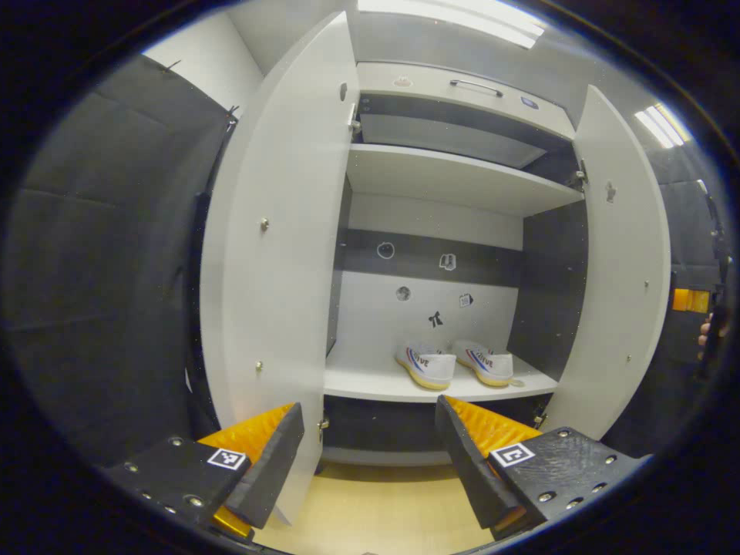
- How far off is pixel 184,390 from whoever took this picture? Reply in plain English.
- The estimated depth of pixel 184,390 from the camera is 29.4 inches.
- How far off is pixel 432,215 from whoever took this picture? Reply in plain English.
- The estimated depth of pixel 432,215 from the camera is 25.6 inches.
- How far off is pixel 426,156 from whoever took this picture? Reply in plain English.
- The estimated depth of pixel 426,156 from the camera is 15.9 inches.
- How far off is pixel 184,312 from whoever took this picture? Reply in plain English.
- The estimated depth of pixel 184,312 from the camera is 32.4 inches.
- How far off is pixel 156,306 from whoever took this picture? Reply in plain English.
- The estimated depth of pixel 156,306 from the camera is 26.4 inches.
